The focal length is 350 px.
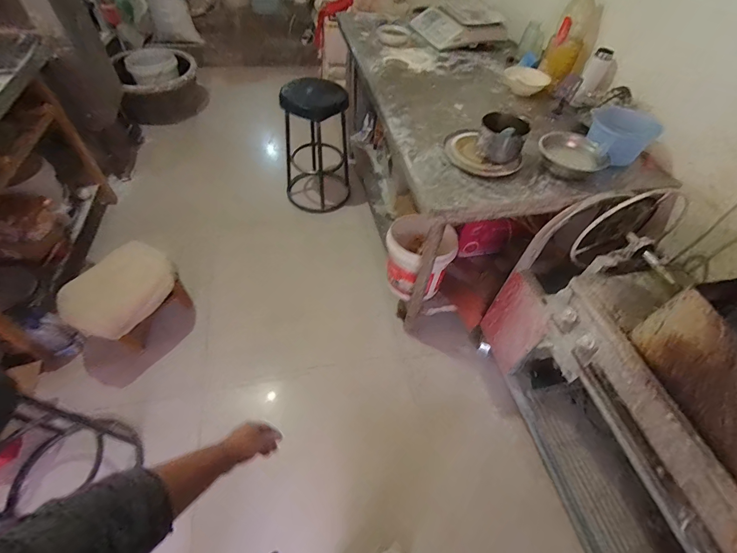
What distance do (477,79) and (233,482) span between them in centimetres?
173.1

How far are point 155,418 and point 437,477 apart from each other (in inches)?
41.13

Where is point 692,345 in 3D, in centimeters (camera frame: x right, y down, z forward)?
(67.7, 14.3, 73.3)

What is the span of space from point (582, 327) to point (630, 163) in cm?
55.5

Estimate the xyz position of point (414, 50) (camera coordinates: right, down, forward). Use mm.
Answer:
(208, -1026, 1591)

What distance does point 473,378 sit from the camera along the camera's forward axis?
4.761 feet

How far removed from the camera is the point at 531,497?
1.163 m

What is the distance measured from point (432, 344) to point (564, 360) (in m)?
0.600

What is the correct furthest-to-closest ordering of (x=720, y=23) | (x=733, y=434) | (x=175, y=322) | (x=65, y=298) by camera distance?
(x=175, y=322), (x=65, y=298), (x=720, y=23), (x=733, y=434)

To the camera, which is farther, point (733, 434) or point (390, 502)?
point (390, 502)

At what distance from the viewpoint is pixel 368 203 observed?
2057 millimetres

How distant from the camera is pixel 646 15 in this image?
1.148 meters

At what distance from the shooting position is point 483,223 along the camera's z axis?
4.966 feet

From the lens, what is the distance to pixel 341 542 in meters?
1.115

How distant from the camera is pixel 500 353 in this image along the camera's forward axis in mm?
1409

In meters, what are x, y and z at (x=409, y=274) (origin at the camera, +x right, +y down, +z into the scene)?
(0.160, -0.007, 1.378)

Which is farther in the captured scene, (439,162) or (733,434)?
(439,162)

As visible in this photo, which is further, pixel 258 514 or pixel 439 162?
pixel 258 514

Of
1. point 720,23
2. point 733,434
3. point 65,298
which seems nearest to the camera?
point 733,434

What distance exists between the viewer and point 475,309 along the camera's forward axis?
150.4cm

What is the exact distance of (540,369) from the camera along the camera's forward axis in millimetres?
1493

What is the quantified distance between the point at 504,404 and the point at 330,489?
0.717 metres

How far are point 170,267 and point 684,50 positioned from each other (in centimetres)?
186.9
